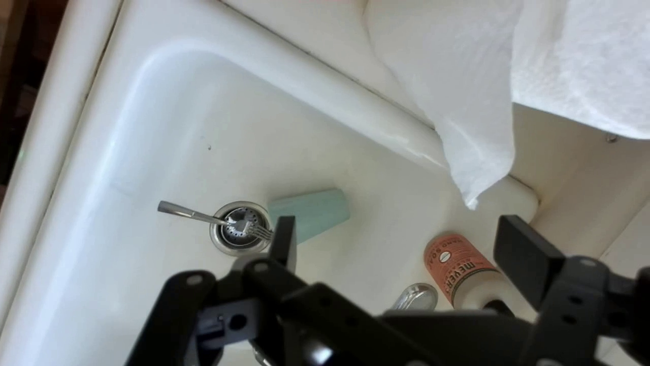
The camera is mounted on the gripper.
farthest of point column 145, row 52 and point column 3, row 30 = point column 3, row 30
camera-to-point column 302, row 252 distance (inches) = 27.7
point column 74, row 339 depth (inches) = 23.4
